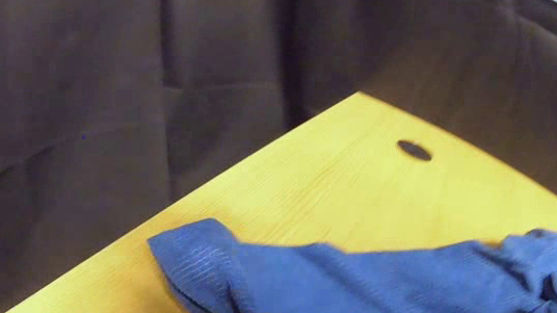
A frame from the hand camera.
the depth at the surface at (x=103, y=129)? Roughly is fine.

483 mm

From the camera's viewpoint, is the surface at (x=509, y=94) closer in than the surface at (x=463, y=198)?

No

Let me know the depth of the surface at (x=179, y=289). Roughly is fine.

169 mm

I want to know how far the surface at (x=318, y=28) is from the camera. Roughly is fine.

552 mm

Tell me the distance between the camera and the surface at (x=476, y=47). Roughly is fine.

418 mm

